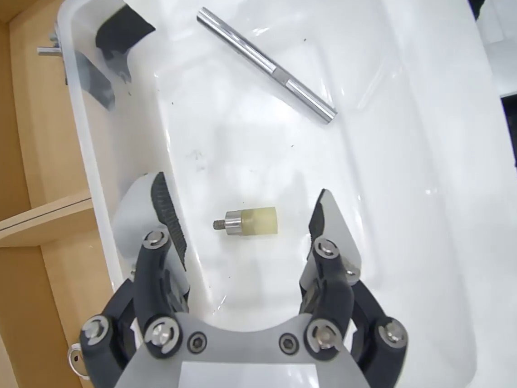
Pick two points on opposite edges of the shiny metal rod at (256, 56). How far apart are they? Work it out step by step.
Actual span ≈ 16.6 cm
Edges: (199, 11), (333, 117)
Apparent span = sqrt((333 - 199)^2 + (117 - 11)^2) = 171 px
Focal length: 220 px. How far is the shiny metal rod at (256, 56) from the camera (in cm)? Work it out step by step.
Distance = focal length * actual span / apparent span = 220 * 16.6 / 171 = 21.4 cm
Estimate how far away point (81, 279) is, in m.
0.26
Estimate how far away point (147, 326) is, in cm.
6.3
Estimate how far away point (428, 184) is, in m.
0.18
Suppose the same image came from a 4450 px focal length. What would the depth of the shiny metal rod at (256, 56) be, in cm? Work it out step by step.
Distance = focal length * actual span / apparent span = 4450 * 16.6 / 171 = 432.0 cm
